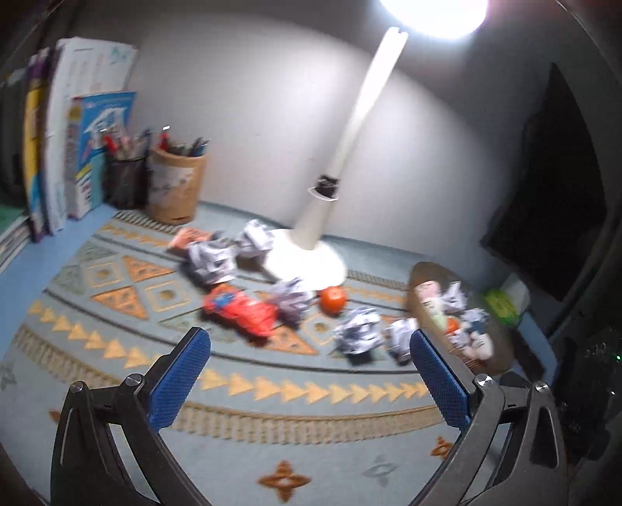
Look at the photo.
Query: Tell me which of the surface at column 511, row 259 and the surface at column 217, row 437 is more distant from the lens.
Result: The surface at column 511, row 259.
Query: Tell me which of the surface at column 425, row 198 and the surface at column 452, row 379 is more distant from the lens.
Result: The surface at column 425, row 198.
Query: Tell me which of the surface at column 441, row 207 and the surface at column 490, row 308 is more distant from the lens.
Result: The surface at column 441, row 207.
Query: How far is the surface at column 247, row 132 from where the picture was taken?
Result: 365 mm.
